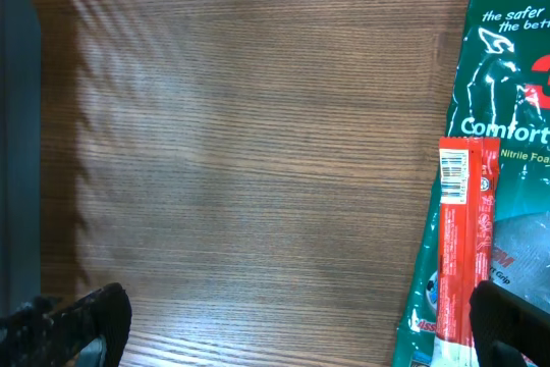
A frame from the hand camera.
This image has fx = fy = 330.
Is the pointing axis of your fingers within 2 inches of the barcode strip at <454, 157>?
No.

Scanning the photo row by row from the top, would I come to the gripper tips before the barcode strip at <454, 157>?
No.

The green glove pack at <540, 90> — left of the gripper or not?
No.

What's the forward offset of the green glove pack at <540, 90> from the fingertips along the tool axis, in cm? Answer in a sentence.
The axial distance from the jaws to the green glove pack at <540, 90> is 11.5 centimetres.

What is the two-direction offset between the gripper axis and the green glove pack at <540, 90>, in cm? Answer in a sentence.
The sideways and vertical offset from the gripper's axis to the green glove pack at <540, 90> is 13.3 centimetres right and 3.9 centimetres up.

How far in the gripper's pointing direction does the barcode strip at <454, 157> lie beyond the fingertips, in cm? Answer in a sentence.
The approach depth from the fingertips to the barcode strip at <454, 157> is about 11.0 centimetres.

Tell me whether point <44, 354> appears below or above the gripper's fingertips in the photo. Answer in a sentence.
In the photo, point <44, 354> is below the gripper's fingertips.

